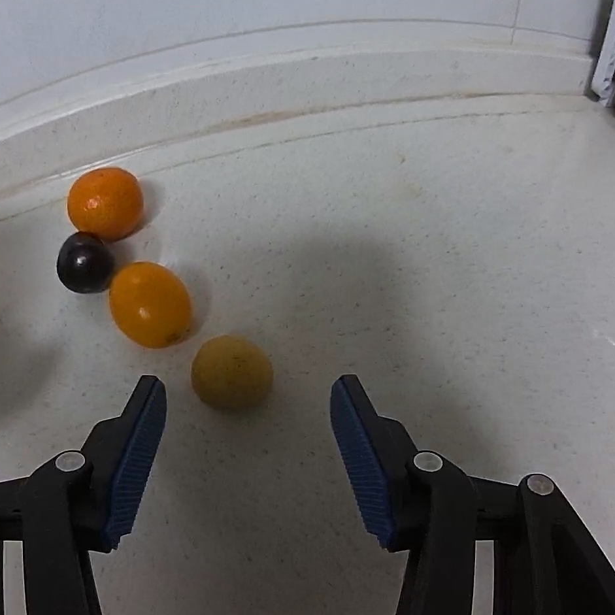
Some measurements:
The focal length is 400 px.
The distance of the speckled yellow-brown fruit at pixel (x=232, y=376) from the dark round fruit at pixel (x=83, y=261) is about nine centimetres.
The real width of the speckled yellow-brown fruit at pixel (x=232, y=376) is roughly three centimetres.
The nearer to the camera, of the speckled yellow-brown fruit at pixel (x=232, y=376) and the dark round fruit at pixel (x=83, y=261), is the speckled yellow-brown fruit.
